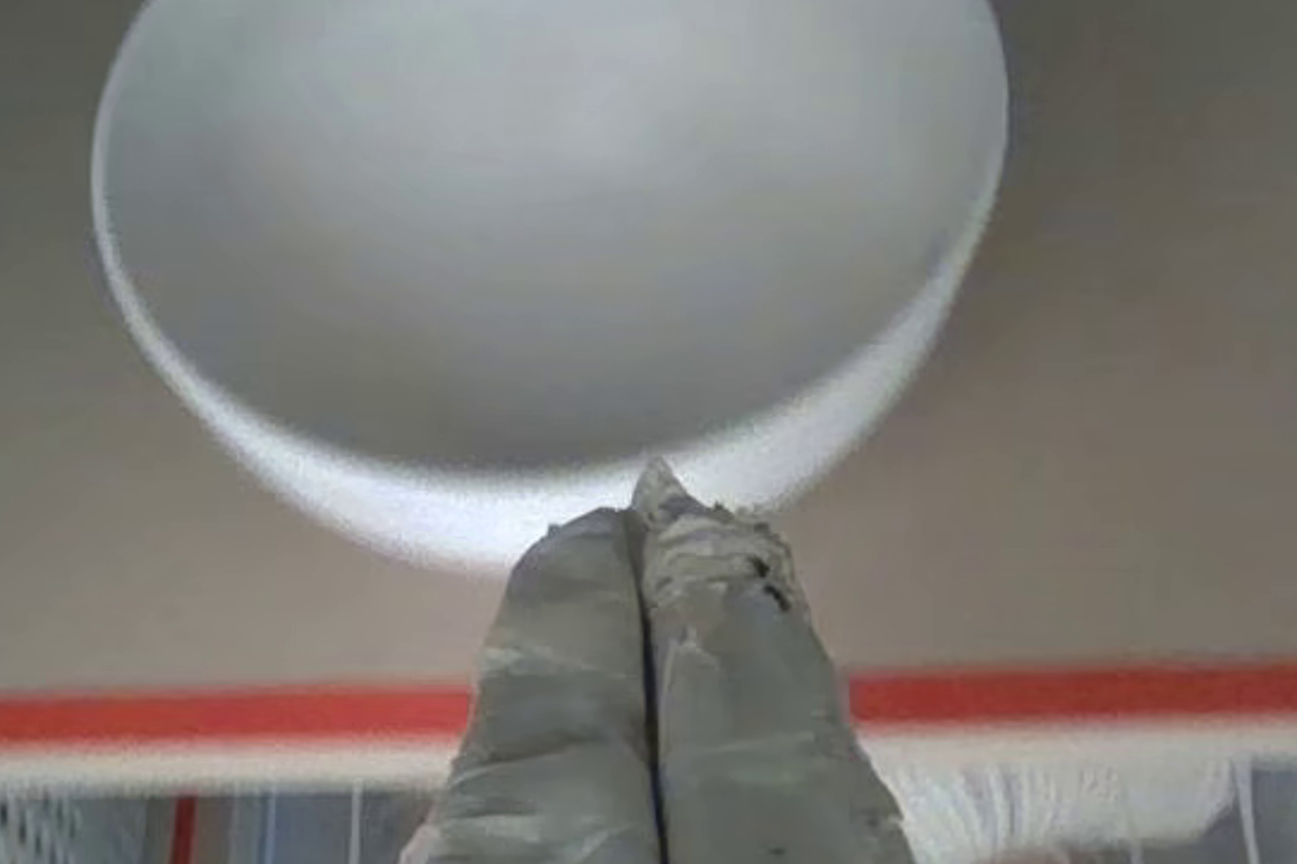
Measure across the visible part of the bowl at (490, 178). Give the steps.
Real span ≈ 12.1 cm
Opposite edges: (105, 266), (1004, 62)
Apparent span = √((1004 - 105)² + (266 - 62)²) = 922 px
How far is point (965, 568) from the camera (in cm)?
23.3
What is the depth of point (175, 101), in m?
0.22
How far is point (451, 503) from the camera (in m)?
0.19
